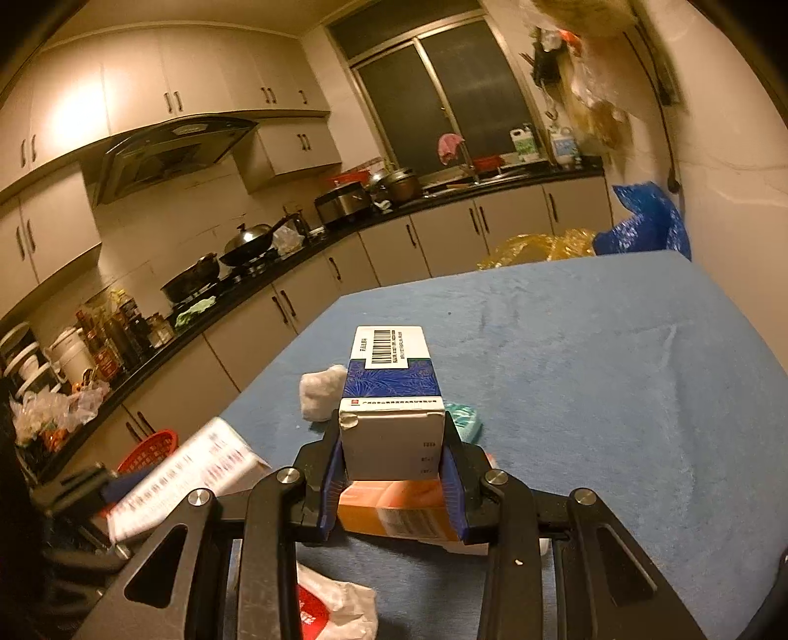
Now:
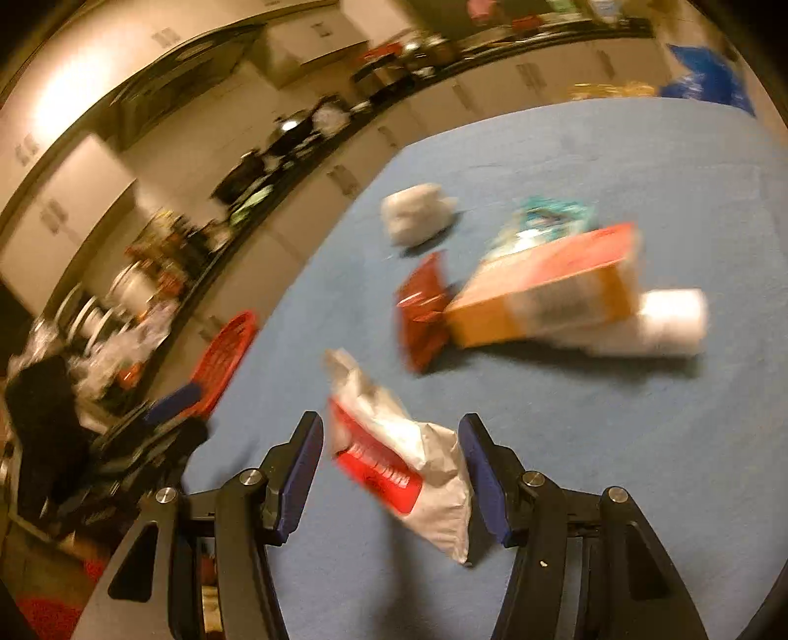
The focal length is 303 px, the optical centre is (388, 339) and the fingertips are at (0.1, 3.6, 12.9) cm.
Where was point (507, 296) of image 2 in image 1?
[373, 508]
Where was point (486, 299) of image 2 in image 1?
[358, 505]
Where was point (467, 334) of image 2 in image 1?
[349, 523]
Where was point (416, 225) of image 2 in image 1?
[323, 406]
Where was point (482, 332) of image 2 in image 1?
[356, 526]
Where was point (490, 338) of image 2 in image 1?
[363, 531]
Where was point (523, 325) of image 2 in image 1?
[388, 528]
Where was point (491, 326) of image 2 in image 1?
[363, 524]
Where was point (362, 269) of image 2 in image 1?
[275, 429]
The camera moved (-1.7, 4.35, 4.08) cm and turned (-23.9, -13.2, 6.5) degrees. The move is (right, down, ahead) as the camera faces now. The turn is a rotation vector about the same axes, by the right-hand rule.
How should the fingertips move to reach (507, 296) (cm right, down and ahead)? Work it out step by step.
Same point in image 1: (373, 508)
Lens distortion: too large to triangulate
Depth by eye ≈ 13.2 cm
Right of the camera ≈ 5.5 cm
Down from the camera ≈ -2.0 cm
Offset = (right, down, depth) − fingertips = (5.5, -2.0, 13.2) − (0.1, 3.6, 12.9) = (5.4, -5.6, 0.3) cm
Is that point where the fingertips would close? no
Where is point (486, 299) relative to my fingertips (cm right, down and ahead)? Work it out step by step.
Same point in image 1: (358, 505)
Lens distortion: too large to triangulate
Depth by eye ≈ 14.2 cm
Right of the camera ≈ 4.8 cm
Down from the camera ≈ -2.0 cm
Offset = (right, down, depth) − fingertips = (4.8, -2.0, 14.2) − (0.1, 3.6, 12.9) = (4.7, -5.6, 1.3) cm
Is that point where the fingertips would close? no
